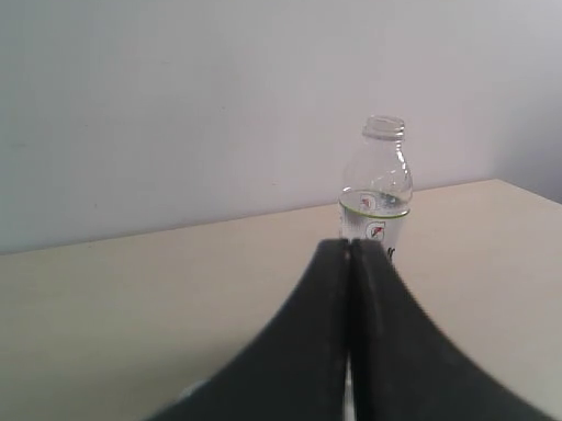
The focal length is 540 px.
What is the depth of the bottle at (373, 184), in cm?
52.5
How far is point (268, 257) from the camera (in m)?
0.67
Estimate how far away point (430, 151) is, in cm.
96.3
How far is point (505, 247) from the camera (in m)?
0.75
